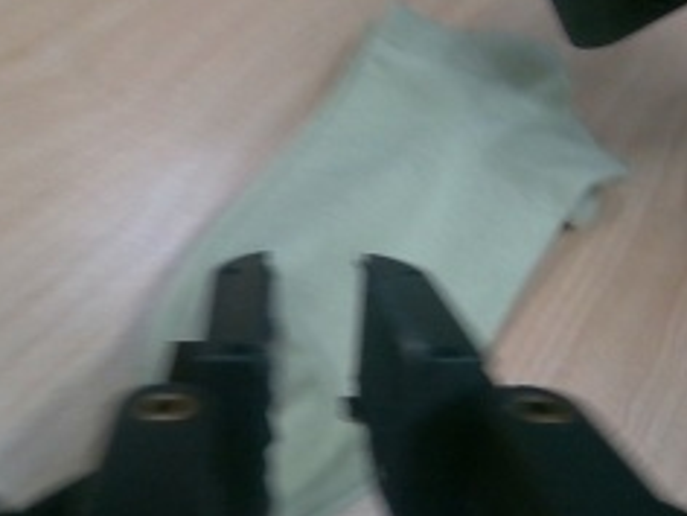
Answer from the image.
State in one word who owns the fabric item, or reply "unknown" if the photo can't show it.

Unknown

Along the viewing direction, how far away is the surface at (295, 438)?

0.152m

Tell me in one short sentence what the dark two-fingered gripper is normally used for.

It is normally used for grasping and holding objects.

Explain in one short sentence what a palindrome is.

A palindrome is a word or phrase that reads the same forwards and backwards.

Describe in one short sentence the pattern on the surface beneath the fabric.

It has a light wood-grain pattern with soft streaks.

